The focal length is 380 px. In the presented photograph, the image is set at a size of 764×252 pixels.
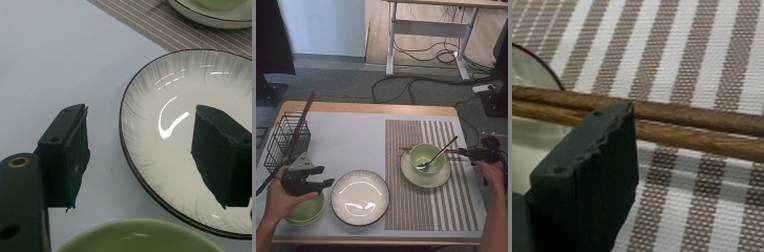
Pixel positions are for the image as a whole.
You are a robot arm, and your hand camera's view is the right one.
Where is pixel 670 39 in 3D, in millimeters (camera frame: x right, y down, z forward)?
(17, -45, 195)

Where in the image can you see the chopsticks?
[646, 120]

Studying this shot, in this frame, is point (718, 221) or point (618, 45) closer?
point (718, 221)

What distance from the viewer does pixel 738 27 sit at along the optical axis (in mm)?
179

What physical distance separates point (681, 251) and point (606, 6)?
144 millimetres

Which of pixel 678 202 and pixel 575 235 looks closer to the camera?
pixel 575 235

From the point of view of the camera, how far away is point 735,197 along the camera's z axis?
5.87 inches

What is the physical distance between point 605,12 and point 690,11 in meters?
0.053

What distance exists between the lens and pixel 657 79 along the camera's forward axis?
0.620 ft

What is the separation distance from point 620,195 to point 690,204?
0.246ft

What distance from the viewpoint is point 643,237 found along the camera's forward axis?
0.161 meters

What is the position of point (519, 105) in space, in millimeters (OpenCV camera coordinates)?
(-46, -9, 168)

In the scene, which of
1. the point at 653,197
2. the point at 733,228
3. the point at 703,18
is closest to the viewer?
the point at 733,228

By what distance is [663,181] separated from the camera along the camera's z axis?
0.546ft

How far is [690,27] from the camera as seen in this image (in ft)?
0.632

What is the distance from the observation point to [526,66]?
0.188m

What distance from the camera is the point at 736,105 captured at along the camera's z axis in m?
0.164

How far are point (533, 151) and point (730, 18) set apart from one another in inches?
4.58
